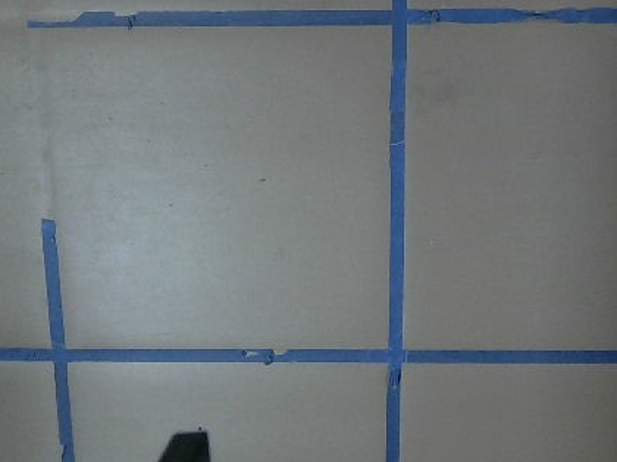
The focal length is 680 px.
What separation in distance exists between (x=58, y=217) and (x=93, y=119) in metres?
0.076

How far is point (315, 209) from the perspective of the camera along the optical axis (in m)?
0.481

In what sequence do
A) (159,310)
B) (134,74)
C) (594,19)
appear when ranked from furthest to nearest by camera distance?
(159,310)
(134,74)
(594,19)

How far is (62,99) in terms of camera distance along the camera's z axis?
480 millimetres

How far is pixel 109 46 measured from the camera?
0.469 m

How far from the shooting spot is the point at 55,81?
0.478 m

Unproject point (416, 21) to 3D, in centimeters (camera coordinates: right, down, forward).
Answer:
(7.2, -14.0, 44.5)

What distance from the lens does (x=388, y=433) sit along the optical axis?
0.515 meters

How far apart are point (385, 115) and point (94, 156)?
0.204 meters

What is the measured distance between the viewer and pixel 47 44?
47.2cm

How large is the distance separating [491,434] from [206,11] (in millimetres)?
366

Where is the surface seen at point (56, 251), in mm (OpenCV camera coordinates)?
(-179, 14, 506)

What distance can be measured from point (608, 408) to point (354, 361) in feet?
0.625

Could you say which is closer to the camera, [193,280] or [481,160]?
[481,160]

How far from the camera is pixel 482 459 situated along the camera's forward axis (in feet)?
1.682

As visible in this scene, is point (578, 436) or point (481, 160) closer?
point (481, 160)

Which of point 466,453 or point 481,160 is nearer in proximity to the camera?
point 481,160

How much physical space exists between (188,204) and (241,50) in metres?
0.114

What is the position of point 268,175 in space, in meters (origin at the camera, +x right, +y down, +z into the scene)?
(-0.028, -0.039, 0.479)

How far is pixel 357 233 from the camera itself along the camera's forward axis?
48.2 centimetres

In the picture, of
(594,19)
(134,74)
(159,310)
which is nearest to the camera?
(594,19)

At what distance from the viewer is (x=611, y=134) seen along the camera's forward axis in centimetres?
44.9

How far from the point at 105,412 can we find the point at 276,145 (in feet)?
0.791
